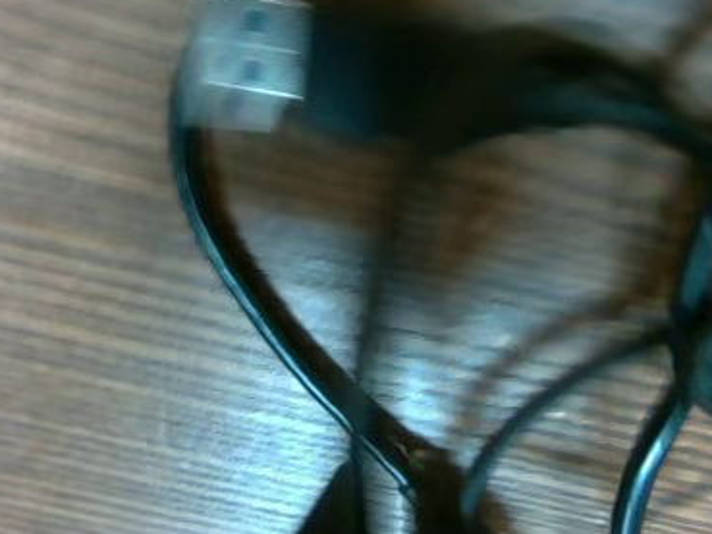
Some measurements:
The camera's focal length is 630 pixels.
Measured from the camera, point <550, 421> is 11.4 centimetres away.
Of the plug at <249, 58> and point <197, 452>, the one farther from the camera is point <197, 452>.
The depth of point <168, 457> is 12.8 centimetres.
